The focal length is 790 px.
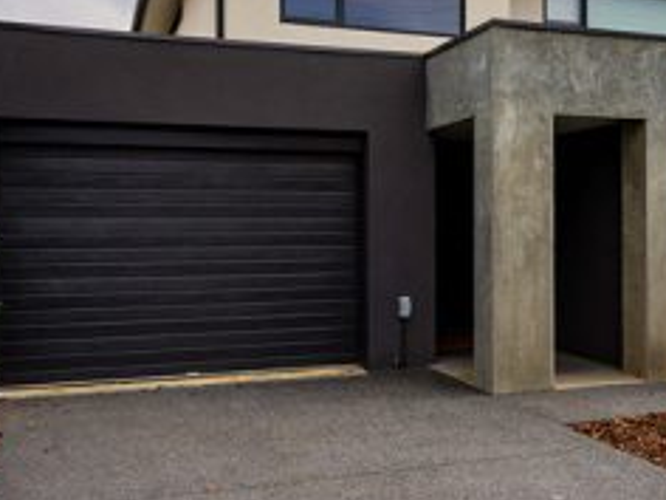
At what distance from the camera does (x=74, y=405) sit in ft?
24.5

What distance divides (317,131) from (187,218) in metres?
1.64

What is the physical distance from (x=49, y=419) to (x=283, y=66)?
4049 mm

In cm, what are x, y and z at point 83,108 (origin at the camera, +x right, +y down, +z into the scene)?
(-238, -138, 797)

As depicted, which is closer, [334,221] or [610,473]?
[610,473]

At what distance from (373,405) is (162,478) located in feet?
7.75

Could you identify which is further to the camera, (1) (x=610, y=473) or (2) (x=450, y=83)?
(2) (x=450, y=83)

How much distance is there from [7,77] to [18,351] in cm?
264

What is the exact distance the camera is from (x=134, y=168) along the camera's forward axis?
8.30 meters

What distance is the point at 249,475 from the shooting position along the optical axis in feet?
17.3

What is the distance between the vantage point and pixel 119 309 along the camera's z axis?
8.33m

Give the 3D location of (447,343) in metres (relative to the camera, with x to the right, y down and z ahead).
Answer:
(1.64, 1.30, 11.01)

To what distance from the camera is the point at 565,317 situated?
979 cm

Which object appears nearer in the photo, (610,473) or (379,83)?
(610,473)

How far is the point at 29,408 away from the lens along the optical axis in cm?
738

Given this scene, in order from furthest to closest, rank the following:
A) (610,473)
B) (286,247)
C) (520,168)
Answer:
(286,247)
(520,168)
(610,473)

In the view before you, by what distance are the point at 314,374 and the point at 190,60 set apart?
3480 mm

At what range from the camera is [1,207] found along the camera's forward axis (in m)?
8.07

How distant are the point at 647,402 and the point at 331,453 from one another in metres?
3.10

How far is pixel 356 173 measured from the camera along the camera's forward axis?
28.8 ft

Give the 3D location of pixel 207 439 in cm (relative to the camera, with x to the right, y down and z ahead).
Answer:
(-92, 143, 618)

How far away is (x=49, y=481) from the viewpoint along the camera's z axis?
17.3 ft

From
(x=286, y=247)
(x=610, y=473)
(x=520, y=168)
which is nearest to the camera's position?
(x=610, y=473)
